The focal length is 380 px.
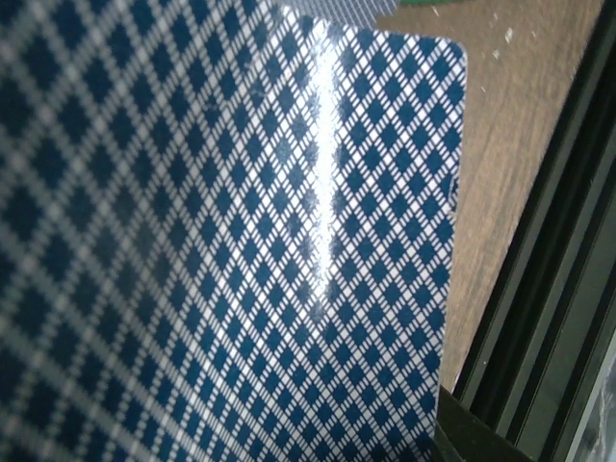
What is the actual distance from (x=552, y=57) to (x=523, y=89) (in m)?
0.03

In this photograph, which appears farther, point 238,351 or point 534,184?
point 534,184

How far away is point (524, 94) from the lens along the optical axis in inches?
9.45

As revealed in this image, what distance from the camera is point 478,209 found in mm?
237

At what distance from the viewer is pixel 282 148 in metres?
0.06

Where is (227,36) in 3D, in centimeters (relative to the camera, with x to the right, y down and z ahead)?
(-1.2, -2.7, 5.1)

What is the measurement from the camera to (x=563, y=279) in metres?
0.25

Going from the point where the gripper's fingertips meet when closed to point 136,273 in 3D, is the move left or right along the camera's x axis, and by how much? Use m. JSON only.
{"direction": "left", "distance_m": 0.024}

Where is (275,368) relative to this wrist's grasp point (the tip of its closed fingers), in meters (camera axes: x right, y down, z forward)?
(-0.006, -0.014, -0.037)

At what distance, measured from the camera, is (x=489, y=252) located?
239 millimetres

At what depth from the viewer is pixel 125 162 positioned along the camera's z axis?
4.6 cm

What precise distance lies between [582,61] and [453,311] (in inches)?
7.53

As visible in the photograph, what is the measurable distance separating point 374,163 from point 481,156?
208 millimetres

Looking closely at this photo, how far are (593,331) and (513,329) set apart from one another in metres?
0.06

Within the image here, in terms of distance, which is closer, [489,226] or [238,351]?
[238,351]

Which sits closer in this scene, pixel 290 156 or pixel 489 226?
pixel 290 156

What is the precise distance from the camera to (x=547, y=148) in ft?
0.82

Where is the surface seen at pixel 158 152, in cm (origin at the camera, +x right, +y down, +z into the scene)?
(-2.0, -1.1, 4.9)

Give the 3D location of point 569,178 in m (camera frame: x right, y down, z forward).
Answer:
(0.173, -0.038, 0.251)

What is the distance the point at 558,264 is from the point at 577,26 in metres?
0.16

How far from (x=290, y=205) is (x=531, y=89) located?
0.825ft

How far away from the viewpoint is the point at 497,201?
0.24m

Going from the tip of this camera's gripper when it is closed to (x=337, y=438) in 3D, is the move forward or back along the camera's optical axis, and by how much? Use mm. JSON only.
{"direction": "back", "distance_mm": 39}

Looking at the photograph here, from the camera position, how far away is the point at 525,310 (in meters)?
0.25

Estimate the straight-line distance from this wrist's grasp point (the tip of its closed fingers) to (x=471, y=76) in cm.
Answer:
21.7
